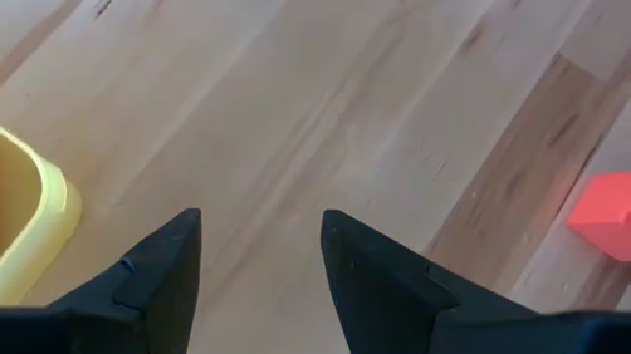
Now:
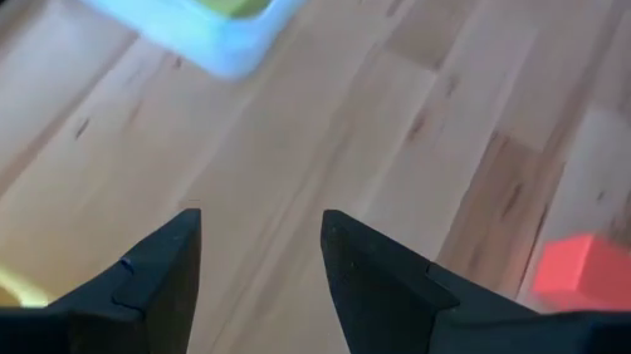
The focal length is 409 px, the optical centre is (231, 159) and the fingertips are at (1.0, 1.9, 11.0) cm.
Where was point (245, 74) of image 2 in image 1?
out of view
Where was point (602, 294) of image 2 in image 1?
out of view
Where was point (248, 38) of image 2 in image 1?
out of view
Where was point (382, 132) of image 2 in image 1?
[432, 43]
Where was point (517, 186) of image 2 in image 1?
[571, 117]
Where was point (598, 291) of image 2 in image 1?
out of view
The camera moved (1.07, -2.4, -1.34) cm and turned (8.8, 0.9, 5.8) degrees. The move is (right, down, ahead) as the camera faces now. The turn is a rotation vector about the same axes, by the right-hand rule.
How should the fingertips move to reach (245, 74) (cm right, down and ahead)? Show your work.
In image 1: out of view, so can't triangulate
Estimated depth ≈ 25.6 cm
Right of the camera = (x - centre x) × depth / focal length = (245 - 231) × 25.6 / 409 = 0.9 cm
Down from the camera = (y - centre y) × depth / focal length = (74 - 159) × 25.6 / 409 = -5.3 cm
Offset = (right, down, depth) - fingertips = (0.9, -5.3, 25.6) - (1.0, 1.9, 11.0) = (-0.1, -7.2, 14.6) cm
Would closing now pinch that exact spot? no
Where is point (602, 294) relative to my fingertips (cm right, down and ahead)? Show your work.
In image 1: out of view, so can't triangulate
Estimated depth ≈ 18.7 cm
Right of the camera ≈ 17.2 cm
Down from the camera ≈ 6.3 cm
Offset = (right, down, depth) - fingertips = (17.2, 6.3, 18.7) - (1.0, 1.9, 11.0) = (16.2, 4.4, 7.7) cm
Would closing now pinch that exact spot? no
